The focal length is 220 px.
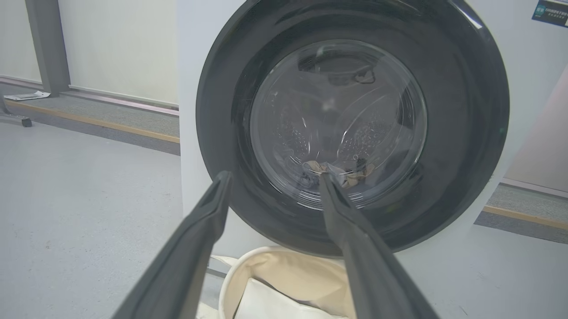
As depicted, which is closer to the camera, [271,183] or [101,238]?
[271,183]

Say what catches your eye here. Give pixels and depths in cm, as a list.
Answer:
- washer [188, 89]: 40.3 cm
- clothes [350, 174]: 44.6 cm

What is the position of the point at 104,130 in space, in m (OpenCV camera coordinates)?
(-1.103, -0.151, 1.322)

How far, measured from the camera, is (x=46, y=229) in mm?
666

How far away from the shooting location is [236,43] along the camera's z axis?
32.6 cm

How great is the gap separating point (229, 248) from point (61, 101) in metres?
1.82

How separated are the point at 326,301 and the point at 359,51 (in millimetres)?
524

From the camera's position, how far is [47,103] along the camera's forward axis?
1429mm

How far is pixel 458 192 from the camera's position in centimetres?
33.4

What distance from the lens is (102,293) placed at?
52.6 cm

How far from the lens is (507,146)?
33.0 centimetres

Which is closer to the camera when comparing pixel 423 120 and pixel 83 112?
pixel 423 120

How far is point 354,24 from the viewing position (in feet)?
0.99

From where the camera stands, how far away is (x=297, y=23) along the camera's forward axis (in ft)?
1.01

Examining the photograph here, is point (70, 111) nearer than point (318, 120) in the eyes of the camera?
No

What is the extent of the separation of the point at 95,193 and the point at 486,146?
3.941ft

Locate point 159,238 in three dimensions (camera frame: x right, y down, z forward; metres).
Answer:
(-0.400, 0.273, 0.705)

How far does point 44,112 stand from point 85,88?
1.120 feet
